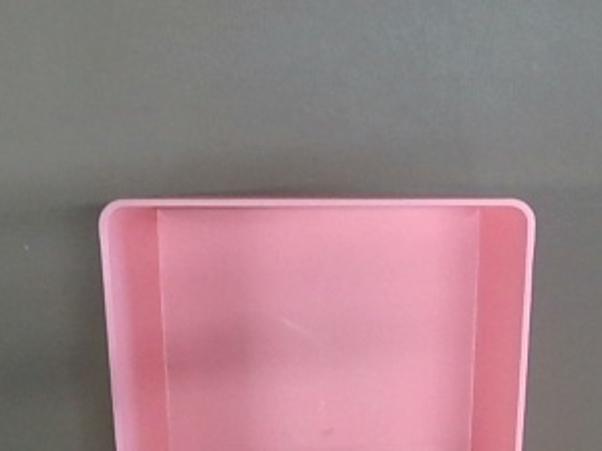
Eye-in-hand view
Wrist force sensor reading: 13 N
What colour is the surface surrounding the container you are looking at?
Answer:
The surface is grey.
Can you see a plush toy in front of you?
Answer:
No, there is no plush toy in view.
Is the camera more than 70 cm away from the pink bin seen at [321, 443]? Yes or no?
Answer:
no
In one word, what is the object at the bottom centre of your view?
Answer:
Bin
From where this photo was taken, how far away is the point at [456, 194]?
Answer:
around 52.5 cm
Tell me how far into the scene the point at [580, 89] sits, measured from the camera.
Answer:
around 51.1 cm
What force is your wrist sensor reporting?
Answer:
My wrist force sensor is reporting 13 N.
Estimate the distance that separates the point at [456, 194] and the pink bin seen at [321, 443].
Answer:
around 20.5 cm
